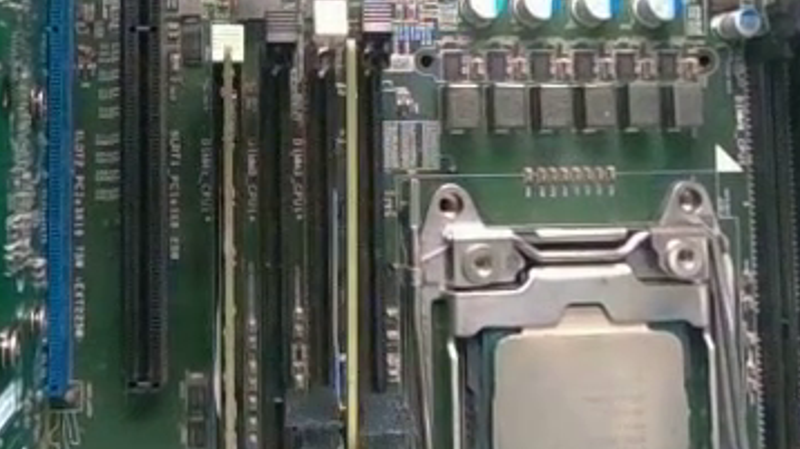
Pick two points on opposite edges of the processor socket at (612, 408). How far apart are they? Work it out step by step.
Actual size ≈ 4.4 cm
Endpoints: (493, 414), (689, 405)
Size in the image = √((689 - 493)² + (414 - 405)²) = 196 px
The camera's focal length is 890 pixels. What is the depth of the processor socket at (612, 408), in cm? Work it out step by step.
Distance = focal length · actual size / size in the image = 890 · 4.4 / 196 = 20.0 cm
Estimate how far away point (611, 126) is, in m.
0.20
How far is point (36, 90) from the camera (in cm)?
16.8
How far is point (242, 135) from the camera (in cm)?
19.3
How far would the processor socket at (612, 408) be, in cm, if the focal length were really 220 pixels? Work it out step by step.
Distance = focal length · actual size / size in the image = 220 · 4.4 / 196 = 4.9 cm
